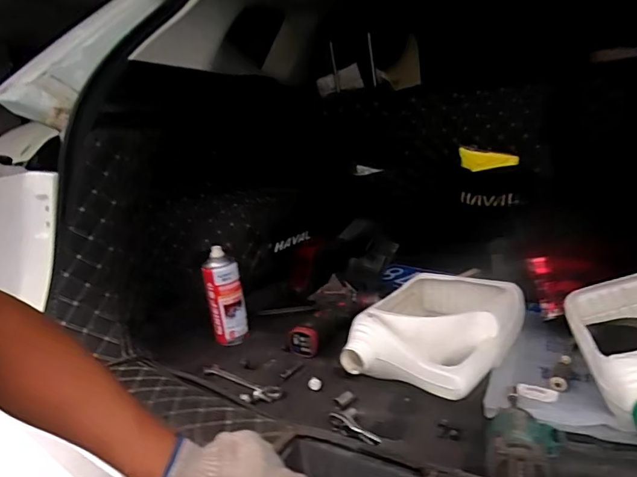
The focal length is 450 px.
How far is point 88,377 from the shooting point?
1.279ft

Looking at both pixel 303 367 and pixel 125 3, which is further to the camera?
pixel 125 3

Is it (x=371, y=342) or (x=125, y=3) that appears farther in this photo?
(x=125, y=3)

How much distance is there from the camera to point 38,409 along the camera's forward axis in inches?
15.13

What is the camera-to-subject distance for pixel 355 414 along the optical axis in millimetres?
598

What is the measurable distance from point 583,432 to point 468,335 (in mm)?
179

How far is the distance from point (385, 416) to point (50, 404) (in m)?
0.399

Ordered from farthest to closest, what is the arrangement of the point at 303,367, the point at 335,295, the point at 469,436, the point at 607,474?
1. the point at 335,295
2. the point at 303,367
3. the point at 469,436
4. the point at 607,474

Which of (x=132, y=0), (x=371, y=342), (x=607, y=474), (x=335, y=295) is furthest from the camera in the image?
(x=132, y=0)

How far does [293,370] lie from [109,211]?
1.346 feet

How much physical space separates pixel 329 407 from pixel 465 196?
0.634m

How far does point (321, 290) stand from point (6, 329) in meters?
0.627

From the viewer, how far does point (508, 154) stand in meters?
0.956

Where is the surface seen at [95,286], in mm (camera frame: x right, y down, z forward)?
(-375, 81, 761)

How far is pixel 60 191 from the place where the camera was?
766 millimetres

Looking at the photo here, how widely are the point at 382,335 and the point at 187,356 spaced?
1.220 feet

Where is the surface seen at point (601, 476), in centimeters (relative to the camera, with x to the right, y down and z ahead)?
(26.3, 22.2, 42.0)

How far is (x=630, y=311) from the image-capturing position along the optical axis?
70.0 centimetres

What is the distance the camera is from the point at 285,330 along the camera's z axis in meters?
0.849

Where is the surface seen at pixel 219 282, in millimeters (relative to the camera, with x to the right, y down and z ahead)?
(-179, 79, 820)

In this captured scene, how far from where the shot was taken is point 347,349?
664mm

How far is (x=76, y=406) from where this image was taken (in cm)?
38.3

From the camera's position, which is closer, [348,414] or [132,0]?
[348,414]
